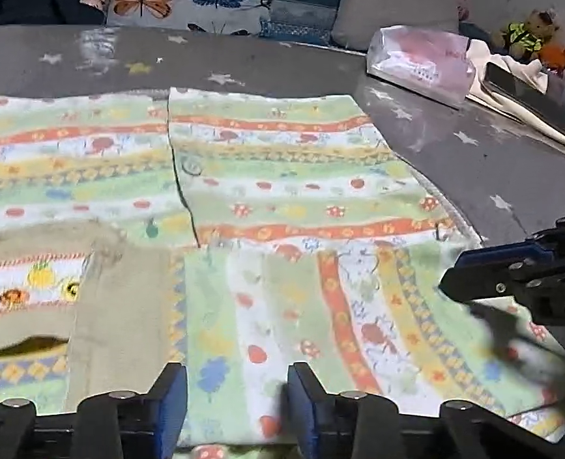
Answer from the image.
[request] Quick one: depth of the surface at x=393, y=376 (cm)? Just the number.
[reply] 19.6
[request] What distance is the surface at x=431, y=32 from the camera at (cm)? Just the number.
[reply] 51.5
[request] How far is the surface at x=549, y=337 from me, looking through this camera (cm)? Just the number.
[reply] 23.9
[request] What depth would a depth sensor at the camera report for the surface at x=51, y=219 (cm)? Just the number.
[reply] 21.8
[request] From the camera's point of view, is the surface at x=20, y=118 more than 60cm away?
[reply] no
[request] depth check: the surface at x=249, y=43 beyond the surface at x=163, y=333?
[reply] yes
[request] Let me check the distance from the surface at x=549, y=337 to the surface at x=431, y=32. Measure in cm. Just the number.
[reply] 40.0
